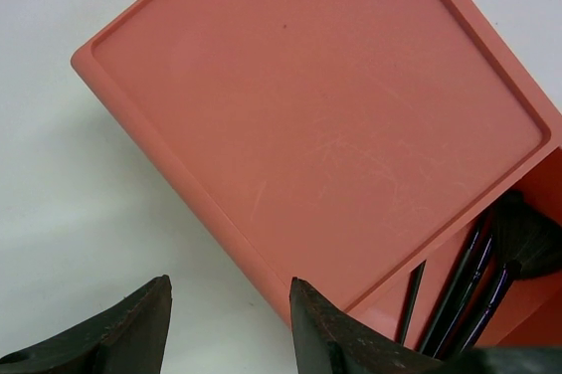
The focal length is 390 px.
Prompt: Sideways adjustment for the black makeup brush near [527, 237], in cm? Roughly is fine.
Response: right by 20 cm

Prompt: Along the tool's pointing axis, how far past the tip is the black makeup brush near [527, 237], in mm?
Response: 90 mm

